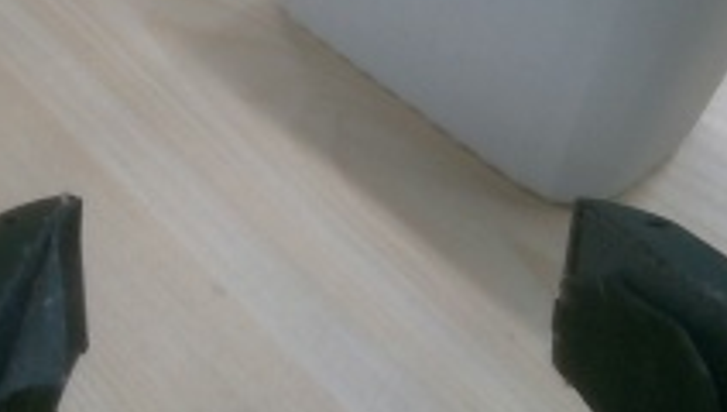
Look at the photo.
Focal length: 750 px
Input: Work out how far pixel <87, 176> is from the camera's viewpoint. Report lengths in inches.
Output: 8.9 in
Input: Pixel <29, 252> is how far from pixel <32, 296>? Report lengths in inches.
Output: 0.2 in
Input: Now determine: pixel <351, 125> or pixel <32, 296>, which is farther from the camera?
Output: pixel <351, 125>
